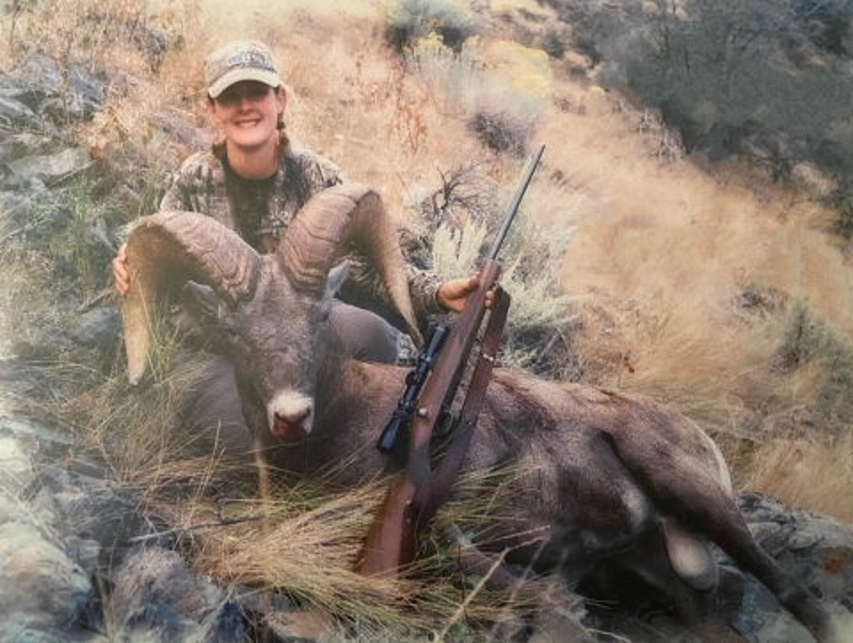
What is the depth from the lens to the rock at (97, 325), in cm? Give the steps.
Opposite edges: (69, 330), (120, 330)
Physical size across the line of sight ≈ 18.4 cm
Size in pixels = 120 - 69 = 51 px
Focal length ≈ 960 px
Distance from the camera = focal length × physical size / size in pixels = 960 × 18.4 / 51 = 346.4 cm
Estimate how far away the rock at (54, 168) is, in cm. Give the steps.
Opposite edges: (12, 175), (91, 160)
Physical size across the line of sight ≈ 30.8 cm
Size in pixels = √((91 - 12)² + (175 - 160)²) = 80 px
Distance from the camera = focal length × physical size / size in pixels = 960 × 30.8 / 80 = 369.6 cm
